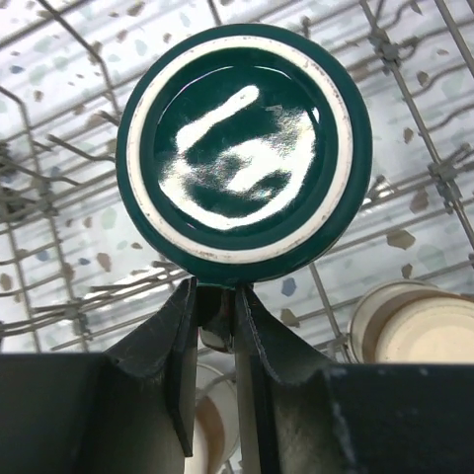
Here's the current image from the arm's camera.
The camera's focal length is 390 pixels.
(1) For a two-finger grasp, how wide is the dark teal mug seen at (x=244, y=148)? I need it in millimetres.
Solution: 80 mm
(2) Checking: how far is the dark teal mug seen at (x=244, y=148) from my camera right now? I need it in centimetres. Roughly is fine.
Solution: 12 cm
